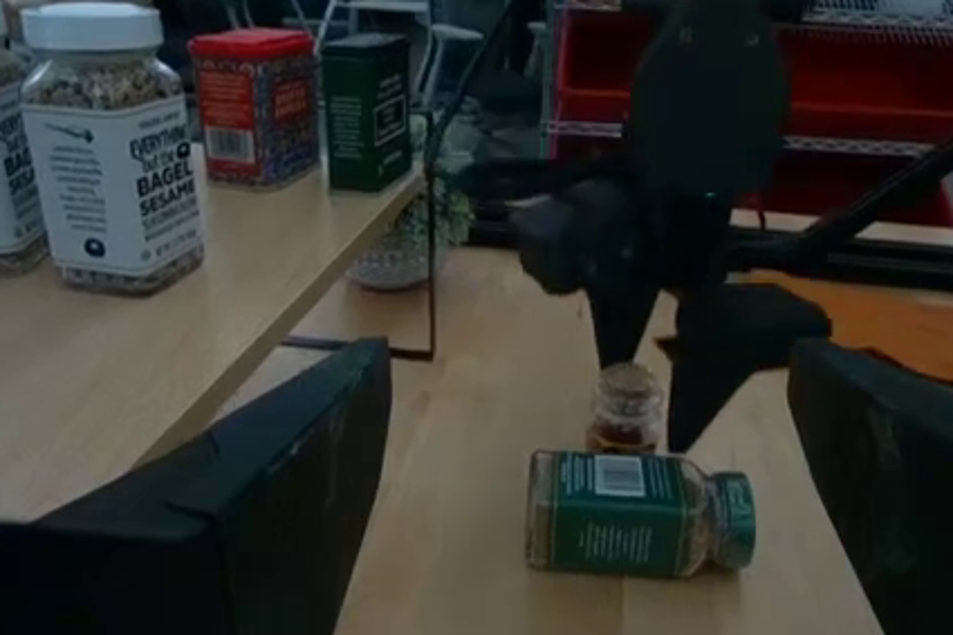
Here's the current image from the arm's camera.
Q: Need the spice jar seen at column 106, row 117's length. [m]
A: Around 0.108 metres long.
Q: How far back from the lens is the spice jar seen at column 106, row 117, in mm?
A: I'd estimate 256 millimetres.
